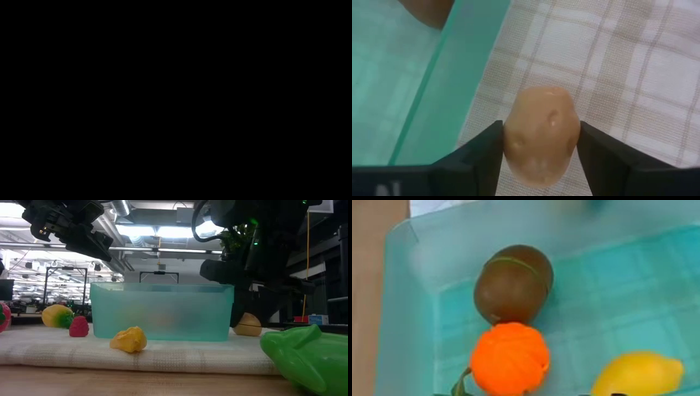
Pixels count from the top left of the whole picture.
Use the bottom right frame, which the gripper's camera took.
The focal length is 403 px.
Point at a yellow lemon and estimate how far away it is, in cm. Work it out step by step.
Position in the image: (637, 377)
Endpoints: (593, 386), (682, 365)
Apparent size = sqrt((682 - 593)^2 + (386 - 365)^2) = 91 px
Real size ≈ 5.3 cm
Depth = focal length * real size / apparent size = 403 * 5.3 / 91 = 23.5 cm
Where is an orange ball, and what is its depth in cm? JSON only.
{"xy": [509, 359], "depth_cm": 25.0}
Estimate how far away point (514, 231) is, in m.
0.32
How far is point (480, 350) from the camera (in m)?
0.26
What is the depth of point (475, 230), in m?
0.31
